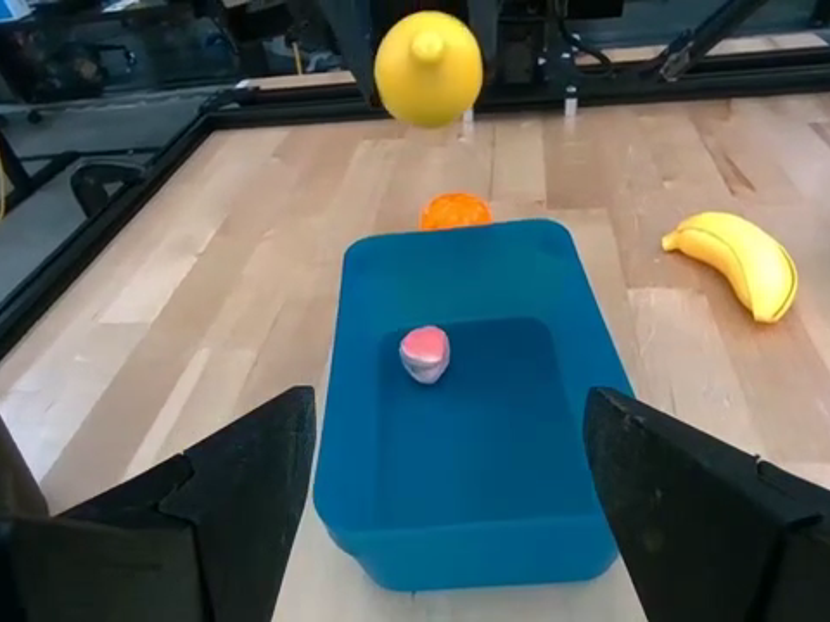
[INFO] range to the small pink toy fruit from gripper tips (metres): 0.20
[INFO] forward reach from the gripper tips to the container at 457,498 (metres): 0.12
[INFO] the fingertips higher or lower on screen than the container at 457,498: higher
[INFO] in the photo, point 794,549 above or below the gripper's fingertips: below
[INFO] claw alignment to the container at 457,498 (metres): 0.02 right, then 0.12 down
